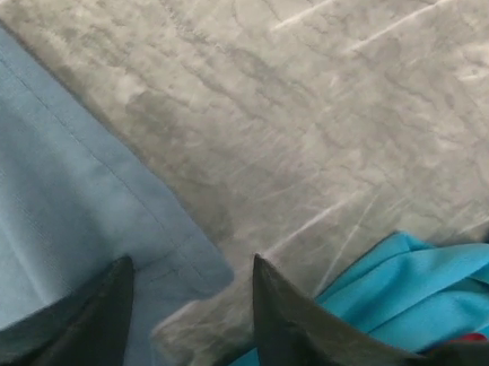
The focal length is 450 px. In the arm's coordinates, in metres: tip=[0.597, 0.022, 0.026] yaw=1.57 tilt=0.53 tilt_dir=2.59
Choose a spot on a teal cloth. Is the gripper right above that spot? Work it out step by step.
Teal cloth: pixel (417, 295)
Spot straight below the gripper: (185, 255)
Gap right in the picture ≈ 0.080 m
Gap up in the picture ≈ -0.016 m
Picture right, in the arm's axes = (cos(yaw), sin(yaw)) = (cos(1.57), sin(1.57)) = (0.001, 1.000)
Picture up, in the arm's axes = (-sin(yaw), cos(yaw)) = (-1.000, 0.001)
Move = gap right × picture right + gap up × picture up = 0.080 × (0.001, 1.000) + (-0.016) × (-1.000, 0.001) = (0.016, 0.080) m
New position = tip + move = (0.597, 0.022) + (0.016, 0.080) = (0.613, 0.102) m
Distance to move = √(0.016² + 0.080²) = 0.082 m
Lined up (within 0.02 m)? 0.082 ≥ 0.02, so no
